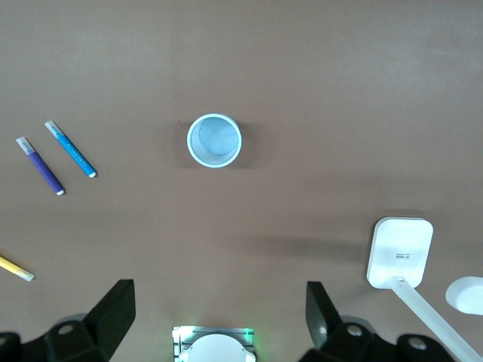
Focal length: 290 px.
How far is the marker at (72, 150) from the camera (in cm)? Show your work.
Physical size ≈ 13.6 cm
Edge pixels: (47, 121), (94, 176)
Size in pixels = √((94 − 47)² + (176 − 121)²) = 72 px
Depth = focal length × physical size ÷ size in pixels = 290 × 13.6 ÷ 72 = 54.8 cm
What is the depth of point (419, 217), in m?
0.619
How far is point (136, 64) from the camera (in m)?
0.541
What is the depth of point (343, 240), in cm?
63.5
